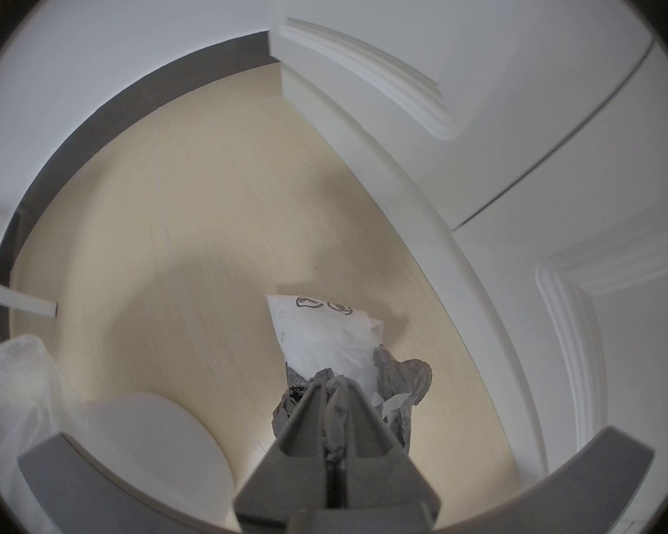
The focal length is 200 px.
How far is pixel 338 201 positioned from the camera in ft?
0.83

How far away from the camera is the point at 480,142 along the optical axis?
0.286 ft

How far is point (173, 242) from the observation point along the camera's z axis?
0.700ft

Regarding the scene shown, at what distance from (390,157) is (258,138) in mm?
227

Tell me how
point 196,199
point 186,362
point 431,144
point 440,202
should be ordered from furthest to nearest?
point 196,199
point 186,362
point 440,202
point 431,144

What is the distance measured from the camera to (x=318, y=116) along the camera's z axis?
258 mm

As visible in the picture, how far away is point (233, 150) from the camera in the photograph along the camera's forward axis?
0.27 metres

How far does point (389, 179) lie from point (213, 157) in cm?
26.6

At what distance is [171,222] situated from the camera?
0.22 meters

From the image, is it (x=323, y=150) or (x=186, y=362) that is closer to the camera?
(x=186, y=362)

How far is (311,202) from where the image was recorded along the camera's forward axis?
24.7cm

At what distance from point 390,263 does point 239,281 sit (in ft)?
0.58

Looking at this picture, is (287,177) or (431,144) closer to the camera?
(431,144)

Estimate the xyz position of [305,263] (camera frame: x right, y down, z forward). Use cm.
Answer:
(-3.2, -0.4, 22.3)

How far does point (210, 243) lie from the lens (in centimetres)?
21.8

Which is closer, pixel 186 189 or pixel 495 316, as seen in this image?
pixel 495 316

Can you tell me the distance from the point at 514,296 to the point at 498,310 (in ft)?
0.08

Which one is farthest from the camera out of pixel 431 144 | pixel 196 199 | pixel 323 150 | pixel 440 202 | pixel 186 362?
pixel 323 150

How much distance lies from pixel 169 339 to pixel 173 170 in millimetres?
259

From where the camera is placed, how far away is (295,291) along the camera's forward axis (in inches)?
8.33

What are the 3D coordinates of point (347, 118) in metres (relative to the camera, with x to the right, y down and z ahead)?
(0.016, -0.174, 0.201)

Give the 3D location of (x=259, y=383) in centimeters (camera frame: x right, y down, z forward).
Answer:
(-7.7, 12.0, 17.8)

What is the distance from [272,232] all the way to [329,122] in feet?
0.56
